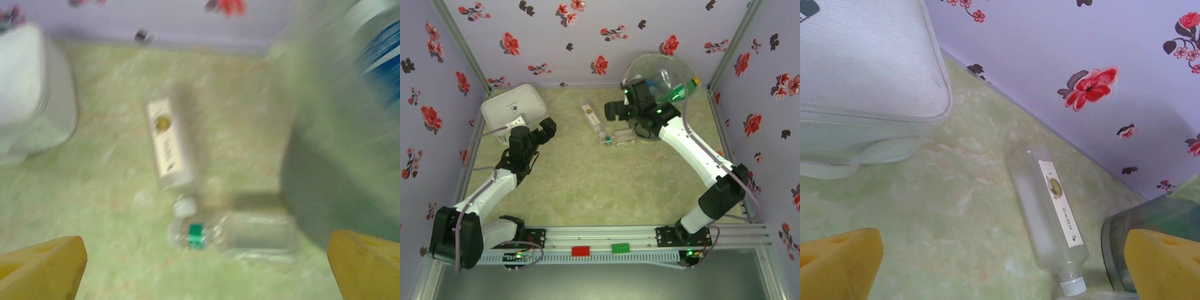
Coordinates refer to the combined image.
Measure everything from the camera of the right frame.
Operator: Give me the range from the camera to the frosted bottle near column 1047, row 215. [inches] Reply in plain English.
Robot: Depth: 12.8 in.
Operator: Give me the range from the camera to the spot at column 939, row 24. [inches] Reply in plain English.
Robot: Depth: 17.2 in.
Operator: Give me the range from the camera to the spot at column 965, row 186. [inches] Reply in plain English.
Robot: Depth: 12.8 in.
